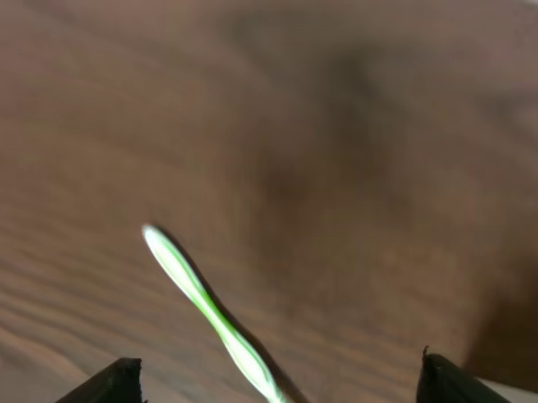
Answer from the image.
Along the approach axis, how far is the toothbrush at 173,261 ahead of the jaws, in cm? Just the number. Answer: 15
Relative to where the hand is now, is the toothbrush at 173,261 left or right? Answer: left
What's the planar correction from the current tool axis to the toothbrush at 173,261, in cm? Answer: left: 6, down: 6
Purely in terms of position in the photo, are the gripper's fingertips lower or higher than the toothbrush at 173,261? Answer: lower
